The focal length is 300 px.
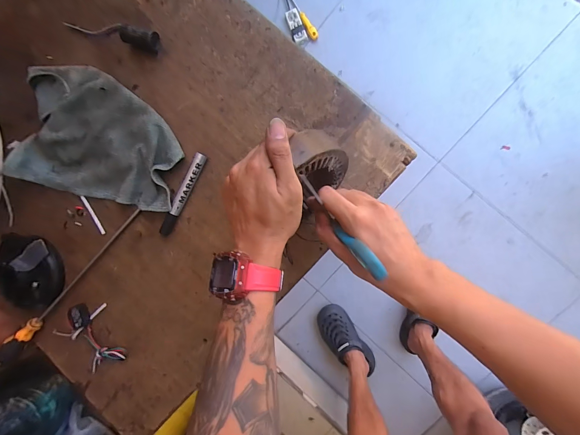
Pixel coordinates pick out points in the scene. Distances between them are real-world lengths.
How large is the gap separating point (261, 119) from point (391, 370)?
996mm

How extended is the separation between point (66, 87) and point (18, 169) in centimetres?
15.3

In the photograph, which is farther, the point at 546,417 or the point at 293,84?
the point at 293,84

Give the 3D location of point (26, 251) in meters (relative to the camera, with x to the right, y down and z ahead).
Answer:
(-0.430, 0.055, 0.491)

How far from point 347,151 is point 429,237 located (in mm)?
761

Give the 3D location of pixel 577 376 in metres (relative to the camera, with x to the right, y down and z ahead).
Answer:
(0.218, 0.121, 0.228)

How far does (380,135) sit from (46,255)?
1.813 feet

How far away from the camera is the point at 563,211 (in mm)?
949

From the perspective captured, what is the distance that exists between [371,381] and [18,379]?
99.8 centimetres

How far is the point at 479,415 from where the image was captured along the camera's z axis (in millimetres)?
573

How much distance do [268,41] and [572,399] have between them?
49.4cm

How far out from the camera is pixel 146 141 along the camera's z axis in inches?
17.39

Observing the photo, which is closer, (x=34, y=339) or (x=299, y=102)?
(x=299, y=102)

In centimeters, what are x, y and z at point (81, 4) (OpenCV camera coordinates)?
(-32.3, -33.0, 46.5)

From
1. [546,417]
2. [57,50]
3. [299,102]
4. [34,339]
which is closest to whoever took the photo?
[546,417]

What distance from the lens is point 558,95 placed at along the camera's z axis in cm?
93.8

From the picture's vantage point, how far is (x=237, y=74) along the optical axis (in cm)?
43.0

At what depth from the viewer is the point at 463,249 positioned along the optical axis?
1015mm

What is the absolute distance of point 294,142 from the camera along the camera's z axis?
31.1 centimetres

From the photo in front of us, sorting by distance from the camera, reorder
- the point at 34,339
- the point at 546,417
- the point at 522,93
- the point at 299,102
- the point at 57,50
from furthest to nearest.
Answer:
1. the point at 522,93
2. the point at 34,339
3. the point at 57,50
4. the point at 299,102
5. the point at 546,417

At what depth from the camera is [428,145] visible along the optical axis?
1009mm

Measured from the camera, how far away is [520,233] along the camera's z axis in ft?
3.172

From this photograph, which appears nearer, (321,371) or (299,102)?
(299,102)
